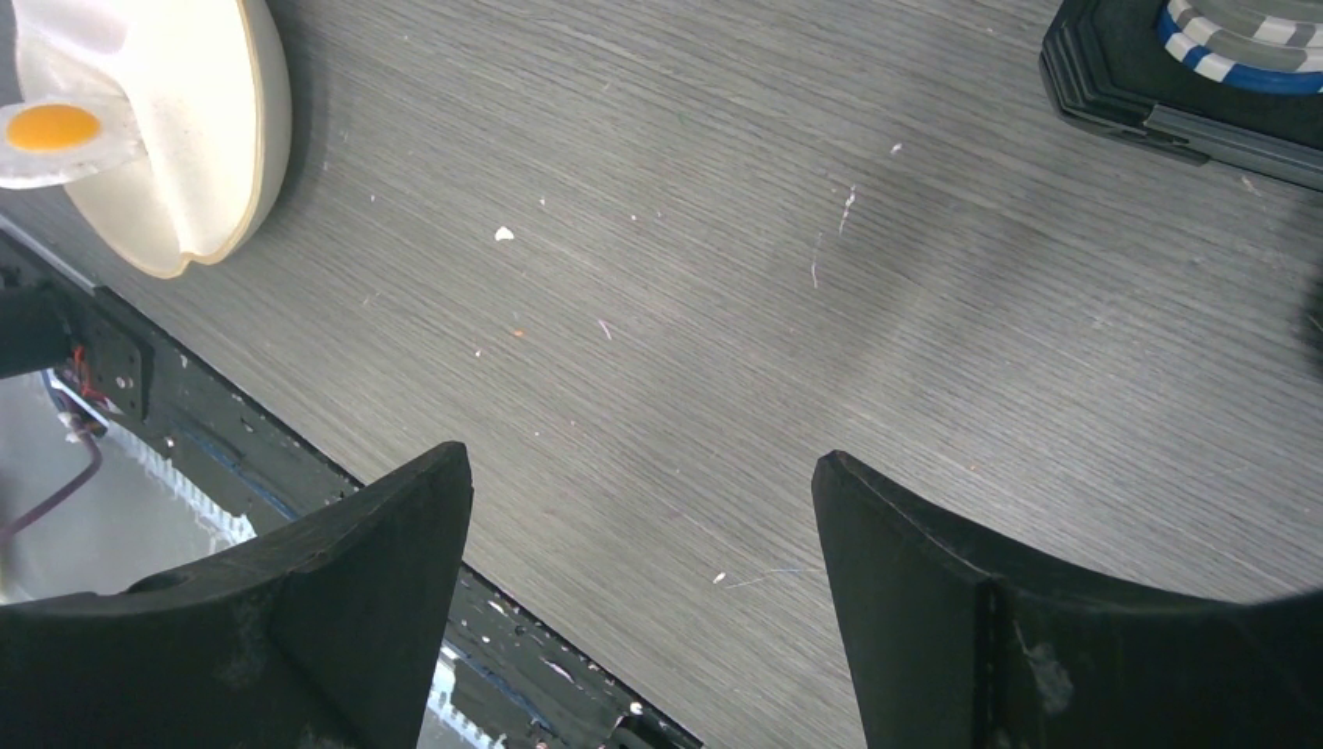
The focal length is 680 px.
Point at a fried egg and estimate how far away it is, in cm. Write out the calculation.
Pixel: (70, 139)
Edge pixels: (62, 98), (74, 180)
Size in the image = √((74 − 62)² + (180 − 98)²) = 83 px
Real size ≈ 4.2 cm
Distance from the camera = focal length × real size / size in the image = 680 × 4.2 / 83 = 34.4 cm
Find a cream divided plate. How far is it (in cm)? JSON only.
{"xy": [181, 58], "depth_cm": 33.3}
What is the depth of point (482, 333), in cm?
33.3
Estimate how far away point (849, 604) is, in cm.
12.3
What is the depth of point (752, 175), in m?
0.250
